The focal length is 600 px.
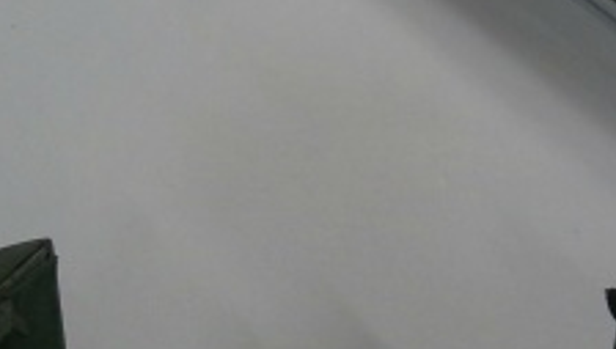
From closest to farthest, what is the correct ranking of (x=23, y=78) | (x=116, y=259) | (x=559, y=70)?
(x=116, y=259)
(x=23, y=78)
(x=559, y=70)

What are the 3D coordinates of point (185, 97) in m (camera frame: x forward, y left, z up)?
(0.172, 0.035, 0.022)

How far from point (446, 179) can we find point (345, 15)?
0.067 metres

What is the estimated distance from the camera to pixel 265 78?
18.0 cm

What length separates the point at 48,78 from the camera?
0.168 meters

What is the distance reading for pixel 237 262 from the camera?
146mm

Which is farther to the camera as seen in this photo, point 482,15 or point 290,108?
point 482,15

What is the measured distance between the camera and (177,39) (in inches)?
7.20

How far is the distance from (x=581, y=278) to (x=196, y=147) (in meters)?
0.108

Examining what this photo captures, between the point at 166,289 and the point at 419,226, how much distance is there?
68 millimetres

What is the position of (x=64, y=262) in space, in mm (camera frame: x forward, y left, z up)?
(139, 58, -21)

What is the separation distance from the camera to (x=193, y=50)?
0.182 meters

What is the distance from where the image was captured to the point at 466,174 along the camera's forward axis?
0.172 meters

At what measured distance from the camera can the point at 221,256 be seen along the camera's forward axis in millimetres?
146

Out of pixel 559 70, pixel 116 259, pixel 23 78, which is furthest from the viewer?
pixel 559 70

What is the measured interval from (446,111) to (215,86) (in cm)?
6.9

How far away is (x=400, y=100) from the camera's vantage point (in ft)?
0.601

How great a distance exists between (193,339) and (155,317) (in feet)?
0.034

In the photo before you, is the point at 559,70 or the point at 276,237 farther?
the point at 559,70

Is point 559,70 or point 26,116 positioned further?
point 559,70

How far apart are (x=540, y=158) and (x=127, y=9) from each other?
0.433 feet

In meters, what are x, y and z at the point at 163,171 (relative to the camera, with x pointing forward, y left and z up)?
(0.157, 0.038, 0.001)

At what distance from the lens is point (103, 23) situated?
0.597ft
